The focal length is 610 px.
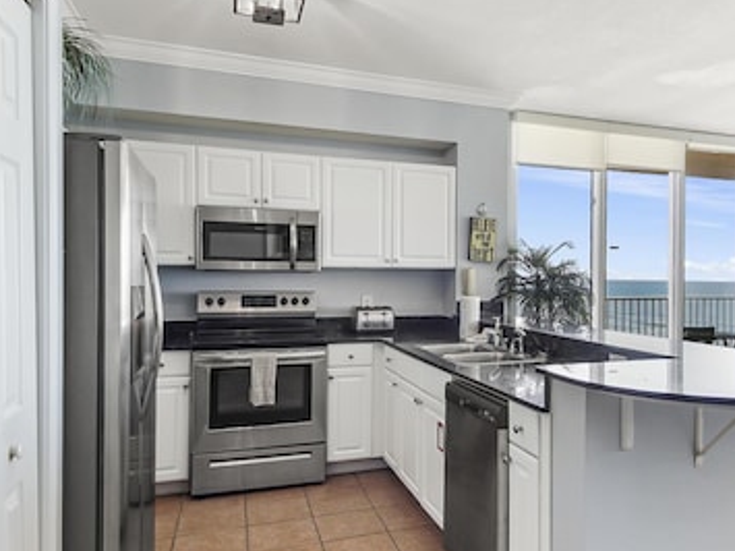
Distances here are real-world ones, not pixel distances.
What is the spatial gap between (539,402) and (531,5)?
200 cm

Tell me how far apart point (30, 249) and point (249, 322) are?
266 centimetres

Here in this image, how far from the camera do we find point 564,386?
1.93m

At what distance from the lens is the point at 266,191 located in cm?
412

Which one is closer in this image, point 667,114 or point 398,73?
point 398,73

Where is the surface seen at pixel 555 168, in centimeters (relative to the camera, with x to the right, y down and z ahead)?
(161, -91, 501)

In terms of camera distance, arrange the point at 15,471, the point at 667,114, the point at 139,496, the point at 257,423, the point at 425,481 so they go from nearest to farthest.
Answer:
1. the point at 15,471
2. the point at 139,496
3. the point at 425,481
4. the point at 257,423
5. the point at 667,114

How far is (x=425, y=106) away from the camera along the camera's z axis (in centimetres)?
434

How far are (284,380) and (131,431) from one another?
1706 millimetres

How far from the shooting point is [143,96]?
3.89 m

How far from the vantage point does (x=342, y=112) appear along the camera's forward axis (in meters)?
4.17

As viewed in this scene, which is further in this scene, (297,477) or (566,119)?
(566,119)

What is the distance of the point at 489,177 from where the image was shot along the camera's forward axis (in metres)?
4.47

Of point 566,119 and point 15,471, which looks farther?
point 566,119

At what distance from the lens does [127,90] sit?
152 inches

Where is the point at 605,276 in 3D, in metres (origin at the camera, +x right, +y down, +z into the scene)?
(2.09, 0.01, 5.10)

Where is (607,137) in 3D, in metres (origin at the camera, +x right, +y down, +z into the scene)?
(2.10, -1.20, 5.06)

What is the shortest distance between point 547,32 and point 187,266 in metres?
2.59

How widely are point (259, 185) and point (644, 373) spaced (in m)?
2.88

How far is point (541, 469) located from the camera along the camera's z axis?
2.01 metres

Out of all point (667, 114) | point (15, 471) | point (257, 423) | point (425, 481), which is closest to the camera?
point (15, 471)

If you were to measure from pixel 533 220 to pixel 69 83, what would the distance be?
11.5 ft

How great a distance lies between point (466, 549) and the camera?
2.50m
